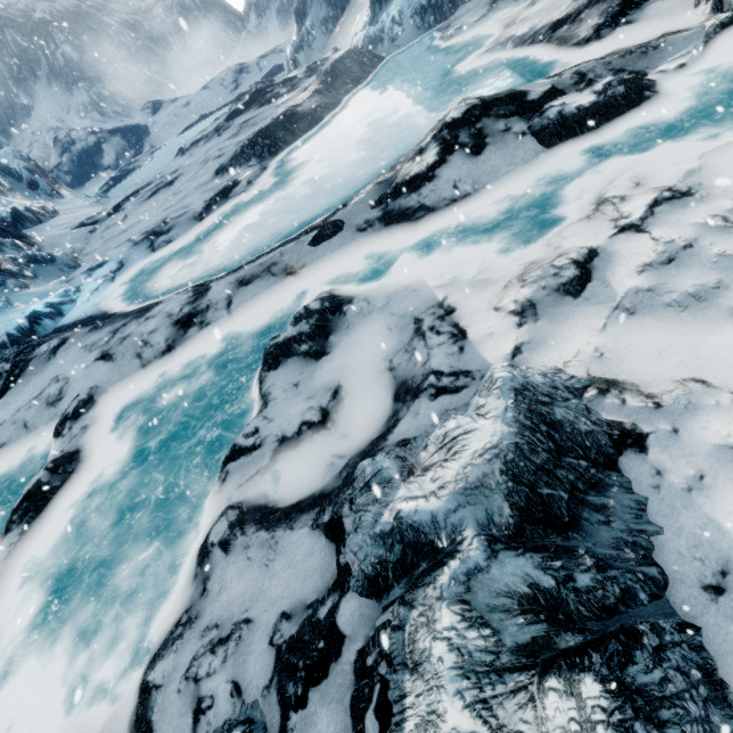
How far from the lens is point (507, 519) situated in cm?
249

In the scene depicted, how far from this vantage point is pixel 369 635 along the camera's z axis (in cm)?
281

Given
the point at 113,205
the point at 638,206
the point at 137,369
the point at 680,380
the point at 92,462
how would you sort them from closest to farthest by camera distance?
the point at 680,380, the point at 638,206, the point at 92,462, the point at 137,369, the point at 113,205

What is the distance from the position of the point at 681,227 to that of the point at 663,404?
7.74 feet

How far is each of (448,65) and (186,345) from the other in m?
14.6

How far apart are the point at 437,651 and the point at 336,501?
185 centimetres

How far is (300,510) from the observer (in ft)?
14.0

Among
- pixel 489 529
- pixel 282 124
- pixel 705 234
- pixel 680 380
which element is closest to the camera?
pixel 489 529

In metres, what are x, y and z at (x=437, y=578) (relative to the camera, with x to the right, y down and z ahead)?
(0.40, 1.20, 2.43)

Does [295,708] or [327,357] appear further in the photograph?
[327,357]

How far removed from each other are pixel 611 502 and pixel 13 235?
2686 cm

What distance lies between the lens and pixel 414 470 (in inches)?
128

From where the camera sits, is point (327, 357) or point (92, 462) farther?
point (92, 462)

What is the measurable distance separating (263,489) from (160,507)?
2.04 metres

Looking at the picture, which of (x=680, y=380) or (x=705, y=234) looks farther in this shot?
(x=705, y=234)

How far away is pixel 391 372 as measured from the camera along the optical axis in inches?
205

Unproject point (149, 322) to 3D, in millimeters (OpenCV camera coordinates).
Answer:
(-4719, -976, 9352)

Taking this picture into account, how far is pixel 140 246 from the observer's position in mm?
15908

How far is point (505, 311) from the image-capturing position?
490 centimetres

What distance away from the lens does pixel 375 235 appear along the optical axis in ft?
26.5

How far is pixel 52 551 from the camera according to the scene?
6329 millimetres

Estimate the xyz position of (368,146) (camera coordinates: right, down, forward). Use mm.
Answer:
(70, -6976, 13305)

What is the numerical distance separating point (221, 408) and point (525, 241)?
544 centimetres
